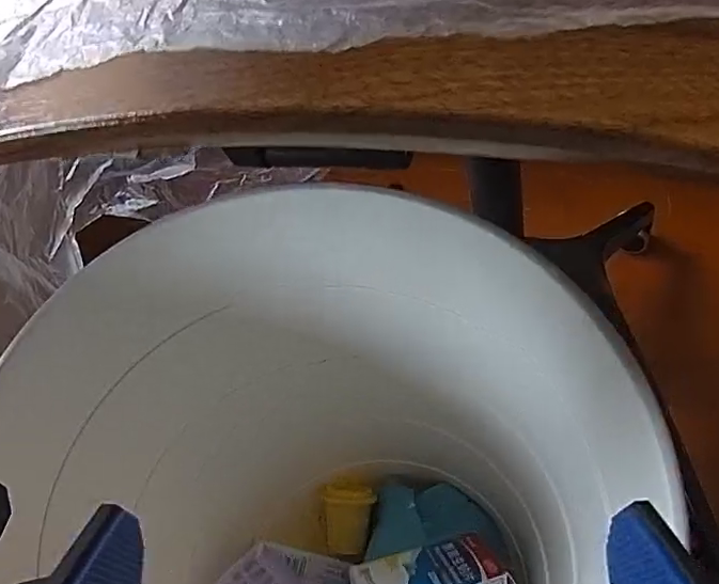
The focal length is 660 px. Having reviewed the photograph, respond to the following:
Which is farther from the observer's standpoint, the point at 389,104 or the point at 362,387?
the point at 362,387

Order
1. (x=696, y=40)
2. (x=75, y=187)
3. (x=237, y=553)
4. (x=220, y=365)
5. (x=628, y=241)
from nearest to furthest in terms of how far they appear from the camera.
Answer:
(x=696, y=40), (x=220, y=365), (x=237, y=553), (x=75, y=187), (x=628, y=241)

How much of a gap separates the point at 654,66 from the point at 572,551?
0.705 ft

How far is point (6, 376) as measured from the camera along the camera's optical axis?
9.95 inches

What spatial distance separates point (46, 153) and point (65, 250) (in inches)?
22.07

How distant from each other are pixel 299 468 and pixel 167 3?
30.4 cm

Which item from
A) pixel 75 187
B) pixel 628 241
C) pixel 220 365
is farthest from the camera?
pixel 628 241

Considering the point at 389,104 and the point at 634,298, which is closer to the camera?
the point at 389,104

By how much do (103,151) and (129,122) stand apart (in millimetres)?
19

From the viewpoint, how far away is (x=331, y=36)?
142 millimetres

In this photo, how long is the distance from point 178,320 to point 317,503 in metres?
0.179

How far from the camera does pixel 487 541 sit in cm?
37.0

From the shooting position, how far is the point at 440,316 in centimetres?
26.7

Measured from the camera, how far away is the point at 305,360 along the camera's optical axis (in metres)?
0.334

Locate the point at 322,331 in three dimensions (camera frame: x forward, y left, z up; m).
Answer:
(0.313, 0.018, -0.019)

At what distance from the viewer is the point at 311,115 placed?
0.134 meters

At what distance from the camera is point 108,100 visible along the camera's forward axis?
0.507ft

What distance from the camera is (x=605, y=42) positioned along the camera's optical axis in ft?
0.401

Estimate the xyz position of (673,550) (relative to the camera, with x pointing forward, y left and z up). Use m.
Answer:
(0.085, -0.047, -0.038)

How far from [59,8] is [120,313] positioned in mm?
138

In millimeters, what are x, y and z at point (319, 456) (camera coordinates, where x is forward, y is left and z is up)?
(400, 25, -102)

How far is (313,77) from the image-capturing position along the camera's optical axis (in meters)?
0.136

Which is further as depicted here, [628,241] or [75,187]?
[628,241]
